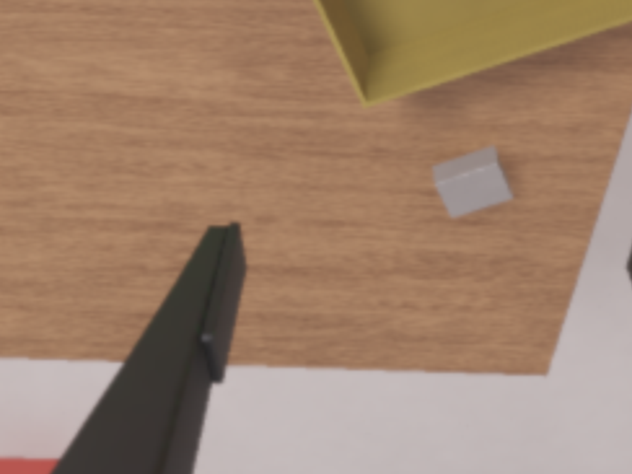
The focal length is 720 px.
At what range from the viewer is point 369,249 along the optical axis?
0.612m

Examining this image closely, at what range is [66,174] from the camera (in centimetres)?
57.7

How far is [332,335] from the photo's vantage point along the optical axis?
69.1 centimetres

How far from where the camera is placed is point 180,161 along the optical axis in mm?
561

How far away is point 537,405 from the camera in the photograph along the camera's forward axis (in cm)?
214.0

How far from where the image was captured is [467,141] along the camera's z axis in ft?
1.731
